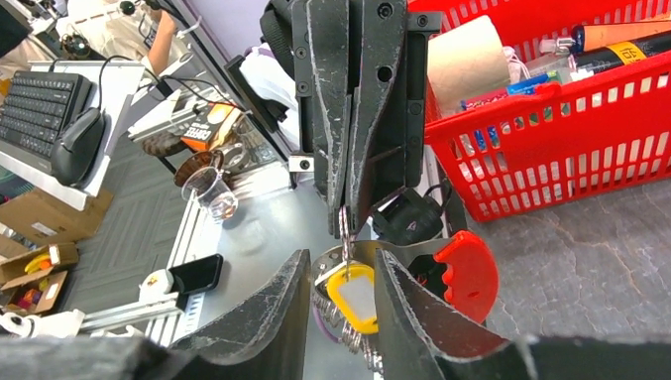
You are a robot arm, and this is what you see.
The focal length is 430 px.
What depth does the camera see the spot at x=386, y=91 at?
The distance between the lens and the spot at x=386, y=91 is 0.203 m.

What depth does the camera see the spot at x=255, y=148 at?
The distance between the lens and the spot at x=255, y=148 is 0.976 m.

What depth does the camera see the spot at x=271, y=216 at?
The distance between the lens and the spot at x=271, y=216 is 0.866 m.

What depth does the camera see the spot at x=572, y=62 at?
The distance between the lens and the spot at x=572, y=62 is 0.605 m.

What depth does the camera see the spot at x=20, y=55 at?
The distance between the lens and the spot at x=20, y=55 is 3.209 m.

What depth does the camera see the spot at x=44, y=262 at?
The distance between the lens and the spot at x=44, y=262 is 2.491 m.

